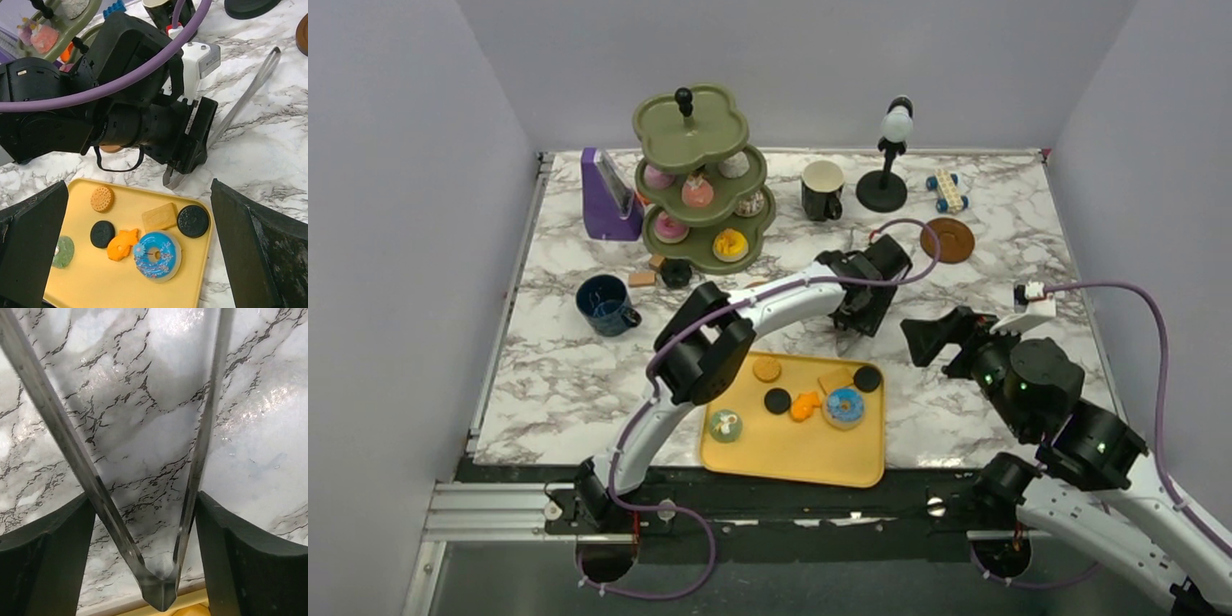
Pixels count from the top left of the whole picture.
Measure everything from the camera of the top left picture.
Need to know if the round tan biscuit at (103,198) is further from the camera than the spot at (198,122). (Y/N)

Y

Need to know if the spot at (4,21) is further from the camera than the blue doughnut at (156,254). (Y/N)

Y

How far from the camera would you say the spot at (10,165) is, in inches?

25.8

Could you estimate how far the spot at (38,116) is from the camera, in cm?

18.7

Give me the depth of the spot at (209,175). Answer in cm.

38.9

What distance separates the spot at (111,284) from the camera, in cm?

39.2

